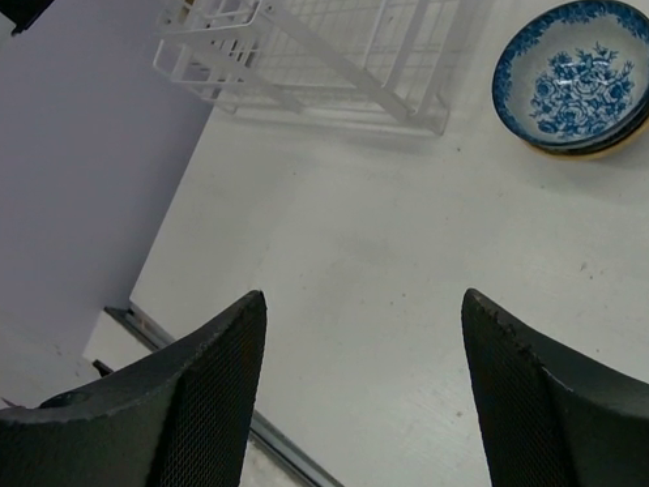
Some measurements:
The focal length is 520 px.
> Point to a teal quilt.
There isn't a teal quilt in this view.
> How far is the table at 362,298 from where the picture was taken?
533 mm, roughly.
